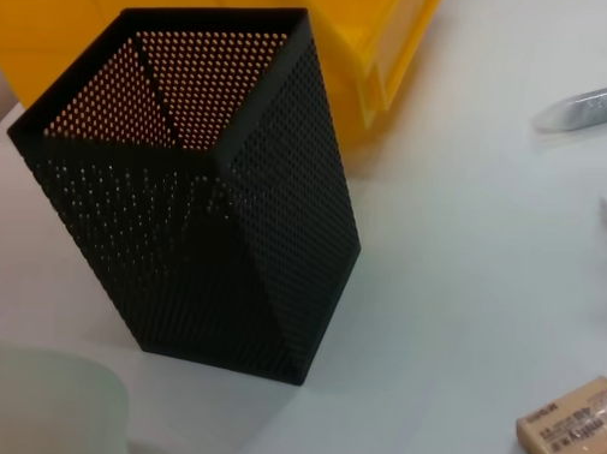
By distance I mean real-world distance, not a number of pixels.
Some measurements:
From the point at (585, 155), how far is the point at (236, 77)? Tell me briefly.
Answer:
approx 15.7 cm
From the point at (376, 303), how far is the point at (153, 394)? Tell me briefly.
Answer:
approx 9.1 cm
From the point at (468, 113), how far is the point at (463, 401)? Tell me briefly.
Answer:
approx 16.0 cm
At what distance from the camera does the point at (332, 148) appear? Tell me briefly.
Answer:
Approximately 26.0 cm.
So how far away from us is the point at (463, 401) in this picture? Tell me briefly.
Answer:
24.4 cm, roughly.
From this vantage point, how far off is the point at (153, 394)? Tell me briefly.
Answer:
27.3 cm.
